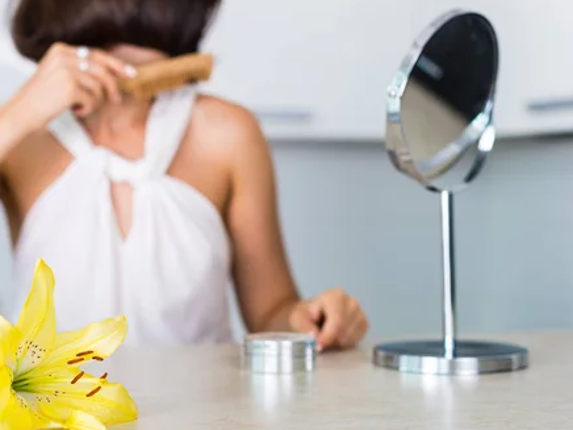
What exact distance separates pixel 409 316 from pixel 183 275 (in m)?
1.43

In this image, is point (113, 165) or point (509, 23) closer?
point (113, 165)

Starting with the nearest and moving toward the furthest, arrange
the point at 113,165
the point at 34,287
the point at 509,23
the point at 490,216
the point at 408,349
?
the point at 34,287
the point at 408,349
the point at 113,165
the point at 509,23
the point at 490,216

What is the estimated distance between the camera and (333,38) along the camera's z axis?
2.54m

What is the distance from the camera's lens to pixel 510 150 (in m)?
2.75

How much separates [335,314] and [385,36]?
55.9 inches

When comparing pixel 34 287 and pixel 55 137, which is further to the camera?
pixel 55 137

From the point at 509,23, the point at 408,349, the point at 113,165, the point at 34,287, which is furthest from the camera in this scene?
the point at 509,23

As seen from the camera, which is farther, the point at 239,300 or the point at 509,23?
the point at 509,23

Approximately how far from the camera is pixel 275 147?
2820mm

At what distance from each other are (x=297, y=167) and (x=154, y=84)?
125 centimetres

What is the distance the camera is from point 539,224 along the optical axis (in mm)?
2674

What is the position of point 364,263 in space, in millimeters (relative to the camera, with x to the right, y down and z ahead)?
(217, 135, 2967)

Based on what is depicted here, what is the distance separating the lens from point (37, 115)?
149 cm

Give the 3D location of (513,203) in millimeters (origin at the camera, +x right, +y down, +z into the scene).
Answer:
(589, -31, 2791)

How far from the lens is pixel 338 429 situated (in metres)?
0.76

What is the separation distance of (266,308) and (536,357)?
640 mm

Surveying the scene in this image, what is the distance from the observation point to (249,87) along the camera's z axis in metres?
2.46

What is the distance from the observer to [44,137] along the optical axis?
65.8 inches

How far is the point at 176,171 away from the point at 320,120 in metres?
0.88

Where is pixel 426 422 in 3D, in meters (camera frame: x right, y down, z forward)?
(0.10, 0.15, 0.79)

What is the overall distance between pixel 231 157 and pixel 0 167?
15.3 inches

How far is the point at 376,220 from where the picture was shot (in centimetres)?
299
